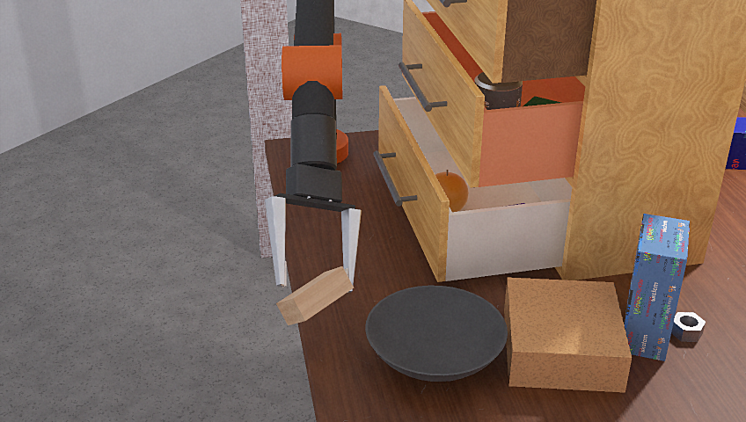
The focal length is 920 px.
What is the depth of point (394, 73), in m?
4.190
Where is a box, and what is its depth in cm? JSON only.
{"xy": [655, 285], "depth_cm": 115.1}
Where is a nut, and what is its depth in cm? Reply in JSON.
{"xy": [688, 327], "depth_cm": 123.3}
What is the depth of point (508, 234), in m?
1.315
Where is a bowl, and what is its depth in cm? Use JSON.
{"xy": [436, 332], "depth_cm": 124.9}
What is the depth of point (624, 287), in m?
1.345
